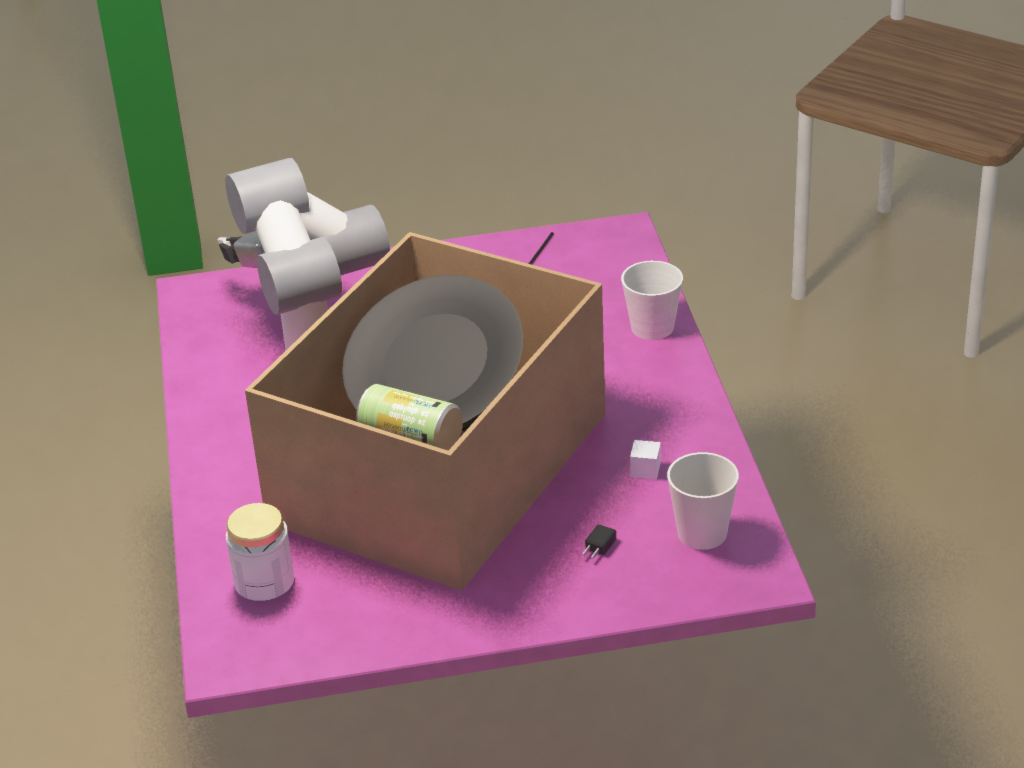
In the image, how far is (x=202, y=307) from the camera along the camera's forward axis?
3151mm

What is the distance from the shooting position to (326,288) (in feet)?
9.324

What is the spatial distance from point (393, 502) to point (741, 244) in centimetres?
196.3

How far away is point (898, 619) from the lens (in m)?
3.474

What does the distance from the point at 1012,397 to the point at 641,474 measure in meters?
1.397

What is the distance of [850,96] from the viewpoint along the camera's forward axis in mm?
3952

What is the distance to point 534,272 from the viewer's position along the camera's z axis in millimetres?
2802

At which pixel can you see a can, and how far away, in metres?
[411,416], 2.586 metres

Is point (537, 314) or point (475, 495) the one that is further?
point (537, 314)

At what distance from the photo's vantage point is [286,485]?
267.8 centimetres

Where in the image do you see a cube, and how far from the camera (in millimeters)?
(645, 459), 2759 millimeters

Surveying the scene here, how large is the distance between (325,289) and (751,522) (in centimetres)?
66.1

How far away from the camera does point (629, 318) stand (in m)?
3.034

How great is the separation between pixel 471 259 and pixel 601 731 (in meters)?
0.879

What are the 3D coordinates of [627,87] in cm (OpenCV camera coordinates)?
(27.5, -70.7, 495.6)

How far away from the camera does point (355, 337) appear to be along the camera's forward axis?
2761 mm

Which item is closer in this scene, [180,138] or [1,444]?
[1,444]

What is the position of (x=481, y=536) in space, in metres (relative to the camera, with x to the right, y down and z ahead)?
(-0.039, 0.193, 2.631)

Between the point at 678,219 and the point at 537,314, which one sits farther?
the point at 678,219
